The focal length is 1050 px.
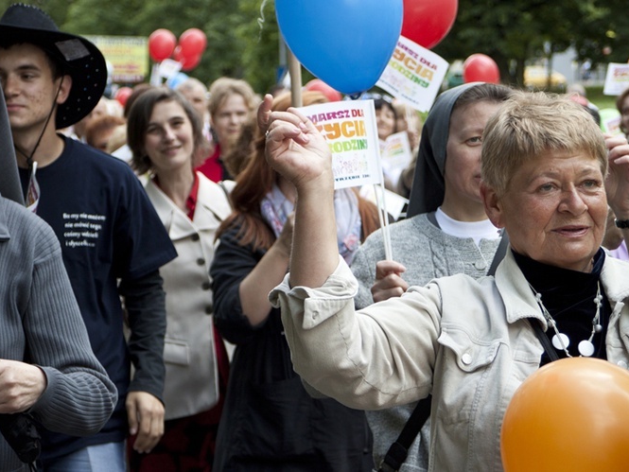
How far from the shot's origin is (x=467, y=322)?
8.34 ft

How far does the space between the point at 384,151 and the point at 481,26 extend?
73.1 ft

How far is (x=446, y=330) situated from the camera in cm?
251

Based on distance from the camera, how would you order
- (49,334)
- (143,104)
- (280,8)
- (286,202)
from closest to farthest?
(49,334)
(280,8)
(286,202)
(143,104)

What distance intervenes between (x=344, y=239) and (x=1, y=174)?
1.75 meters

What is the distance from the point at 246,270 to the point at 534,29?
86.7 feet

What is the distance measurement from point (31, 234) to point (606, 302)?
1657 millimetres

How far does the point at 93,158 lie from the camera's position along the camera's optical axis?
13.7 feet

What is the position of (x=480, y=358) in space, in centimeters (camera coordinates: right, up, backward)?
(39, -29, -247)

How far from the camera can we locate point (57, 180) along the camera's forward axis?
13.2 ft

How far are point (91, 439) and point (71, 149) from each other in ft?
3.72

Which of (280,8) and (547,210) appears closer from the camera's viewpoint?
(547,210)

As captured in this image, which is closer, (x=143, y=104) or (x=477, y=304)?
(x=477, y=304)

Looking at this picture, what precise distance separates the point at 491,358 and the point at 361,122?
1.40m

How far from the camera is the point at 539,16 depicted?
1198 inches

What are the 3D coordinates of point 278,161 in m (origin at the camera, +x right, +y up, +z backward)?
(-0.08, 0.17, -2.35)

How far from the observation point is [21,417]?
292 cm

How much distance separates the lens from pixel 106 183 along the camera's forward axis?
163 inches

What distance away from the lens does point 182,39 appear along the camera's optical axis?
75.3ft

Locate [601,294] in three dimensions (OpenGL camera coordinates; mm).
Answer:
(705, -144, -2585)

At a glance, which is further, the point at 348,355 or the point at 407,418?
the point at 407,418

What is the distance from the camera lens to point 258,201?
183 inches

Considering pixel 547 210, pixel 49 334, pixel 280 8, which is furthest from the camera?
pixel 280 8
